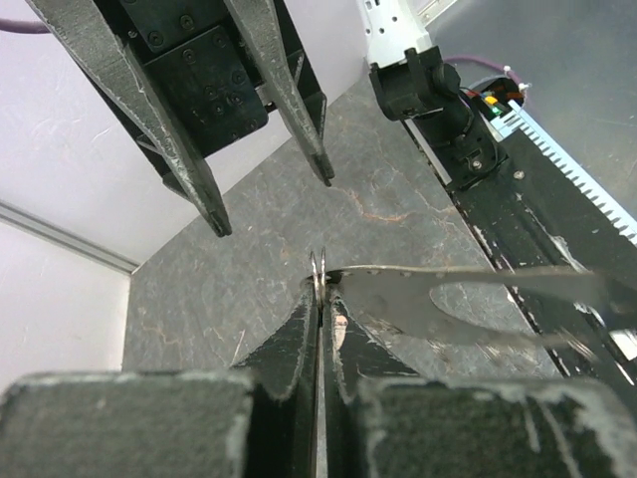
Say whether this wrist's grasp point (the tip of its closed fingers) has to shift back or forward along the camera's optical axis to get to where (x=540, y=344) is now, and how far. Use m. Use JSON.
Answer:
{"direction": "forward", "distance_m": 0.249}

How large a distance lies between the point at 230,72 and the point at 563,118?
444 millimetres

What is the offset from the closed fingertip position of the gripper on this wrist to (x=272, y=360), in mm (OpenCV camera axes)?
(-10, 4, -66)

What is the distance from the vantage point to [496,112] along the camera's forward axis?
1.837 feet

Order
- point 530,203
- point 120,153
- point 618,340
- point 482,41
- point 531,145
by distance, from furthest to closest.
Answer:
point 120,153
point 482,41
point 531,145
point 530,203
point 618,340

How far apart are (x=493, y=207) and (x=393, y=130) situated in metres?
0.232

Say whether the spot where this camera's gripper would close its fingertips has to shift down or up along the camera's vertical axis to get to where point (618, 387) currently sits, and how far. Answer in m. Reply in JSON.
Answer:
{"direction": "down", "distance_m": 0.105}

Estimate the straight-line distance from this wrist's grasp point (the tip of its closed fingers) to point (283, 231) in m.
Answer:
0.582

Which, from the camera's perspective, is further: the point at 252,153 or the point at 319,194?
the point at 252,153

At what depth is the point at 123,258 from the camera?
103.4 cm

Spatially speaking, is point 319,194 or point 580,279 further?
point 319,194

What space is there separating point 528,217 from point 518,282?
0.081 m

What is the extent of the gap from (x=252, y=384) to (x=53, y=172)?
0.963 metres

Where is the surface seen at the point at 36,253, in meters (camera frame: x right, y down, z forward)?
(-0.576, 0.029, 0.886)

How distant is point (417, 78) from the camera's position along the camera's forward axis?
47.2 cm

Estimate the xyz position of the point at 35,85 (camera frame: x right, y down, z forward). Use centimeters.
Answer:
(-47.2, -25.7, 72.3)

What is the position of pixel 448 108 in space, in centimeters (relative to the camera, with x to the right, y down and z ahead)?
(15.8, -15.9, 51.8)

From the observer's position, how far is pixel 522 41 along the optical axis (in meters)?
0.583

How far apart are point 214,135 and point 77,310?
32.82 inches

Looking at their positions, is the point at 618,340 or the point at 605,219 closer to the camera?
the point at 618,340

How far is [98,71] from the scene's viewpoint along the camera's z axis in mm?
155

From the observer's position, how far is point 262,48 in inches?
6.12

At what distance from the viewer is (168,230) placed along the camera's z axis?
100.3 cm

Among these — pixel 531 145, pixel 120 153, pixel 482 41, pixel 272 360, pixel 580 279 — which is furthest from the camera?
pixel 120 153

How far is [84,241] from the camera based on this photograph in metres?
0.971

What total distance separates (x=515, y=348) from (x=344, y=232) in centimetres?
29.8

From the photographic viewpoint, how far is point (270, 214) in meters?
0.772
